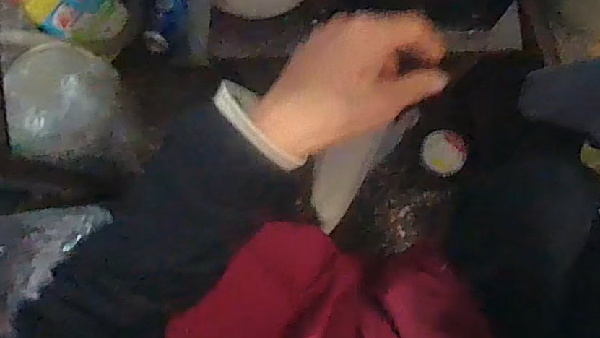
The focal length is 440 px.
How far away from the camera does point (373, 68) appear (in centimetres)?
30.9

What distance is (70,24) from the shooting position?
926mm

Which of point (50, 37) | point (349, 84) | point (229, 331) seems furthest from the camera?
point (50, 37)

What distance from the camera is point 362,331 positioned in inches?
20.01

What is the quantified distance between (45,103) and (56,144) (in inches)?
2.97

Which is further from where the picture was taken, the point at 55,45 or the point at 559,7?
the point at 55,45

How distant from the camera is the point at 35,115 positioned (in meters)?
0.805

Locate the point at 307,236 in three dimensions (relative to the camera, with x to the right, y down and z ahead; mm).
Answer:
(9, 86, 558)

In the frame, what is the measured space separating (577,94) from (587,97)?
1.2 centimetres

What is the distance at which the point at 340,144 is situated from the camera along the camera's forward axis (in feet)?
1.945

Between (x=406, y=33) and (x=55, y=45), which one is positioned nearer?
(x=406, y=33)

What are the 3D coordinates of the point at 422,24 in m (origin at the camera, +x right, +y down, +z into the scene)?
(0.091, -0.107, 0.329)

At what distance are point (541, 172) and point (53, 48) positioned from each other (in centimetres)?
82.9

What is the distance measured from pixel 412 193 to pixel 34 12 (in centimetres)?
87.1

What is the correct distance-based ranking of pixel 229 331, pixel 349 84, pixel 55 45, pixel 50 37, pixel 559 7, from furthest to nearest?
pixel 50 37
pixel 55 45
pixel 559 7
pixel 229 331
pixel 349 84

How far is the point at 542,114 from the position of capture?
57.9 cm

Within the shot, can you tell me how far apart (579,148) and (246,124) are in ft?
1.592

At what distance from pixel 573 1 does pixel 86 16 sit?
0.894 metres

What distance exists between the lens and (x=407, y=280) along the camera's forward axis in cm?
55.5

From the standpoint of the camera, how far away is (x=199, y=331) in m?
0.521

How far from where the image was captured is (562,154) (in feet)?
1.922

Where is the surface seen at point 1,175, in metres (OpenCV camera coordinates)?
(-0.517, 0.012, 0.765)

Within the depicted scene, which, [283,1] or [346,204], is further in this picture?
[346,204]
